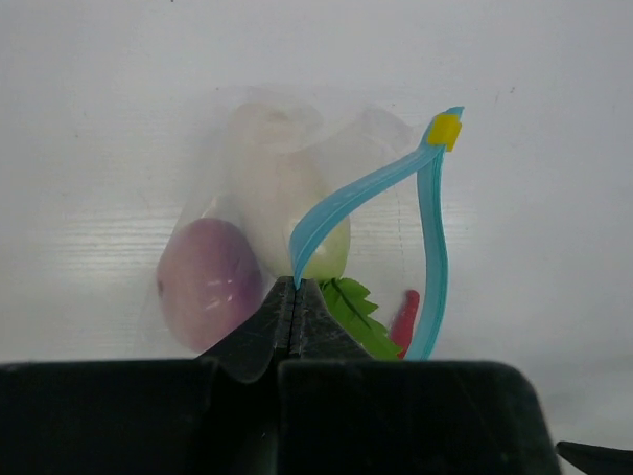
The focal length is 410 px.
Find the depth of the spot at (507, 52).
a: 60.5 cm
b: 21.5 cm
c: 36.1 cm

c: 36.1 cm

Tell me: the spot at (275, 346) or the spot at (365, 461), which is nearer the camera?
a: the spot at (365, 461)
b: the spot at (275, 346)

a: the spot at (365, 461)

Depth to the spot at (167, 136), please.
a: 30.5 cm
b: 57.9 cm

a: 30.5 cm

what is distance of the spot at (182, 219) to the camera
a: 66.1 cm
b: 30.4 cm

b: 30.4 cm

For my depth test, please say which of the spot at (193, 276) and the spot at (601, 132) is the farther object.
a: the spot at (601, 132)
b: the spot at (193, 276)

a: the spot at (601, 132)

